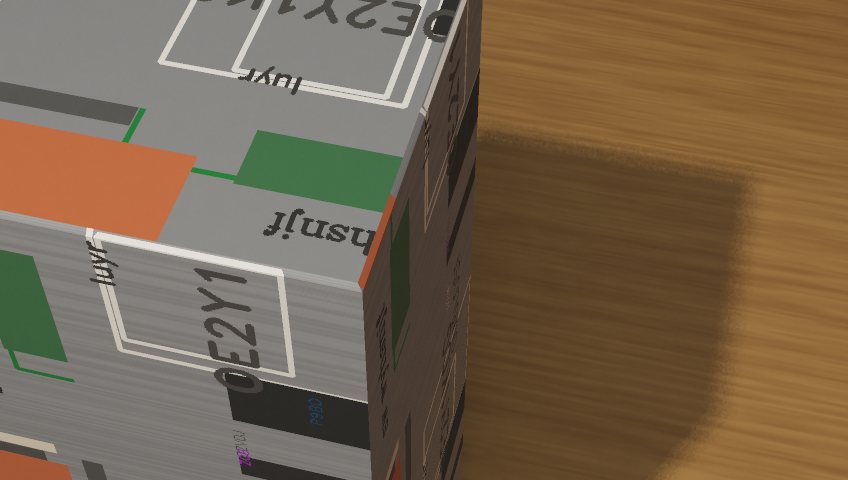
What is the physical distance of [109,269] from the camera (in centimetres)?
18.8

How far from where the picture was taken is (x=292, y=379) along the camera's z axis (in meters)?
0.198

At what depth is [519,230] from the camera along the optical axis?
1.394 feet

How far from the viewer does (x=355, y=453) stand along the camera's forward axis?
0.685 ft

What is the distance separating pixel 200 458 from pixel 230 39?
0.217 feet

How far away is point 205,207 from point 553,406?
0.704 feet

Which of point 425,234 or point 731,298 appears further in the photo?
point 731,298

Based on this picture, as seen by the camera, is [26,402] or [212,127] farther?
[26,402]

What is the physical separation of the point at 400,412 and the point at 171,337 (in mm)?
47

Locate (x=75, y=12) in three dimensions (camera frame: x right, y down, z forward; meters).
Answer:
(-0.052, -0.034, 0.211)

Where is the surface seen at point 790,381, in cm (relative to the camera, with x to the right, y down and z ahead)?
(10.2, 3.9, 39.0)

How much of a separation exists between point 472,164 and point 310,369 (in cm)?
7.4

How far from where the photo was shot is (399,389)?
223 millimetres

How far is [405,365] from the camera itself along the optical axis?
0.737 ft

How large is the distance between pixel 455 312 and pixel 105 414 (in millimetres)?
79

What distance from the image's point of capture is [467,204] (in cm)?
26.1

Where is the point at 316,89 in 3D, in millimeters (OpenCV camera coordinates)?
(-15, -21, 200)

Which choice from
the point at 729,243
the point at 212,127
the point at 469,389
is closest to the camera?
the point at 212,127

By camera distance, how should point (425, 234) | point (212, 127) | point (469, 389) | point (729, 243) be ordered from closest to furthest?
point (212, 127), point (425, 234), point (469, 389), point (729, 243)

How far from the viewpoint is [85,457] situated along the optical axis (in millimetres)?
232

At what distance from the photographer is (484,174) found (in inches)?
17.30

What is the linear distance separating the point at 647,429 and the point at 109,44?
0.718 ft

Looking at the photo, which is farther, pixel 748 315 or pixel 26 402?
pixel 748 315
